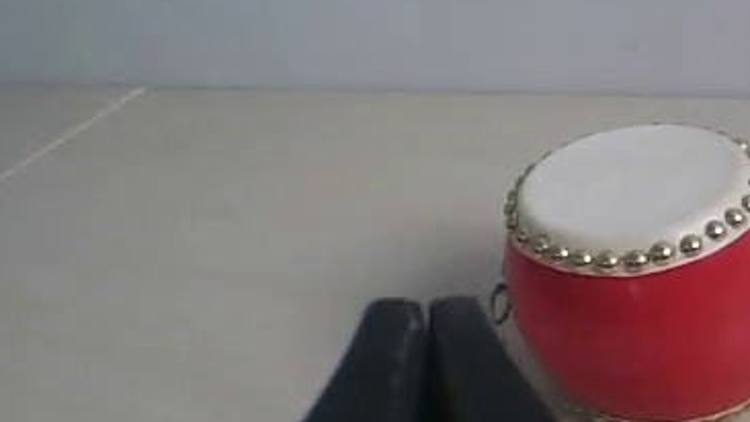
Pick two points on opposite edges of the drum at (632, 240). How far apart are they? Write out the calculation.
Actual span ≈ 14.9 cm
Opposite edges: (576, 140), (731, 417)
Span in pixels = √((731 − 576)² + (417 − 140)²) = 317 px
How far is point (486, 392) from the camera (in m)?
0.09
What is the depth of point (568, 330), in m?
0.46
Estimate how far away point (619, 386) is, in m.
0.46
